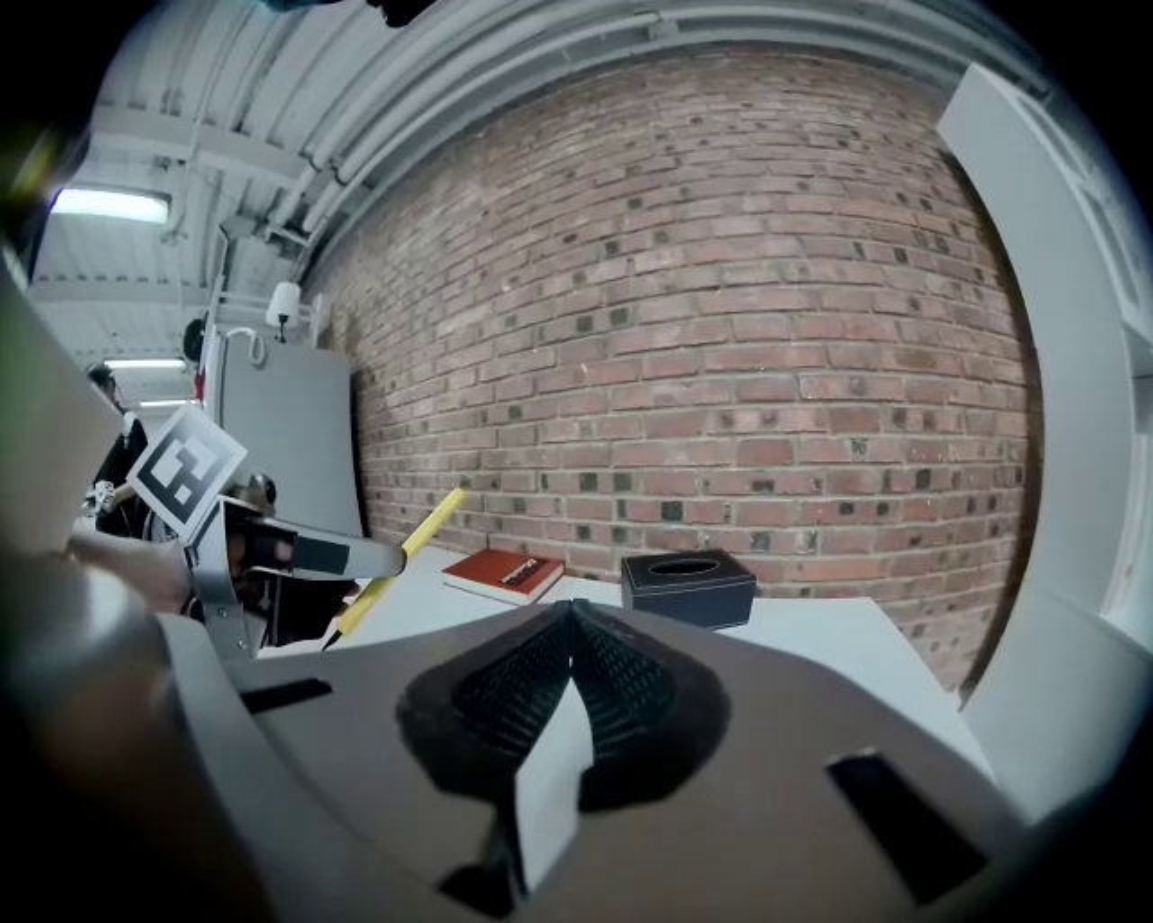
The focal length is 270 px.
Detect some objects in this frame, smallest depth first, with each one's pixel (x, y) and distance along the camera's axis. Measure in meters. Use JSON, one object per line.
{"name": "yellow stick", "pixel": [375, 590], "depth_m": 0.159}
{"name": "black tissue box", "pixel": [712, 590], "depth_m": 0.362}
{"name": "red book", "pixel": [517, 579], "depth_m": 0.534}

